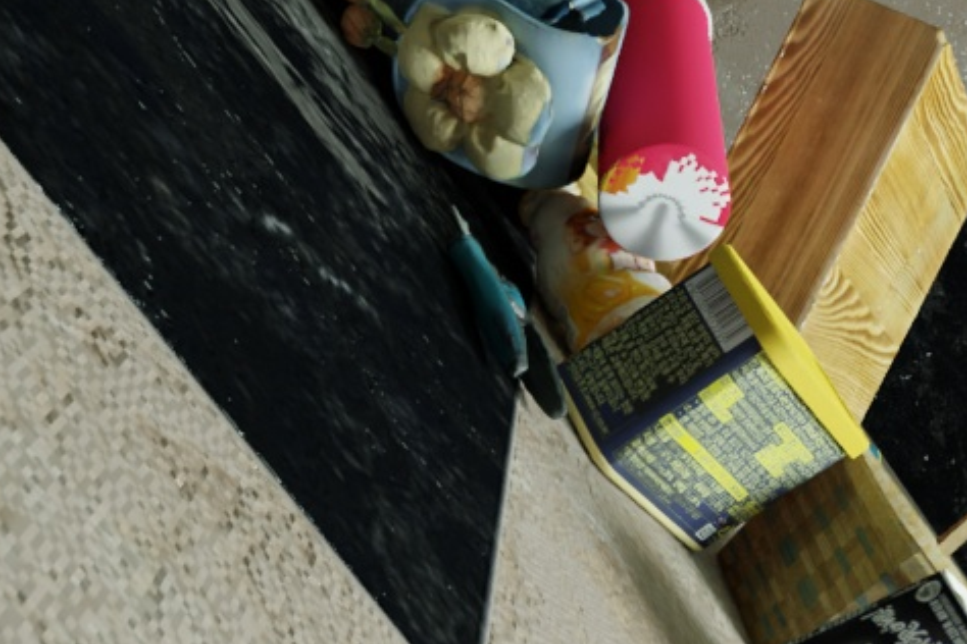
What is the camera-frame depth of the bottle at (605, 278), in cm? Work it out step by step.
Edge pixels: (527, 192), (620, 324)
Actual size across the line of sight ≈ 8.5 cm
Size in pixels = sqrt((620 - 527)^2 + (324 - 192)^2) = 161 px
Focal length ≈ 1870 px
Distance from the camera = focal length * actual size / size in pixels = 1870 * 8.5 / 161 = 98.7 cm
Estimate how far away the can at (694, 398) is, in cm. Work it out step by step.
Edge pixels: (635, 310), (774, 500)
Actual size across the line of sight ≈ 11.4 cm
Size in pixels = sqrt((774 - 635)^2 + (500 - 310)^2) = 235 px
Distance from the camera = focal length * actual size / size in pixels = 1870 * 11.4 / 235 = 90.7 cm
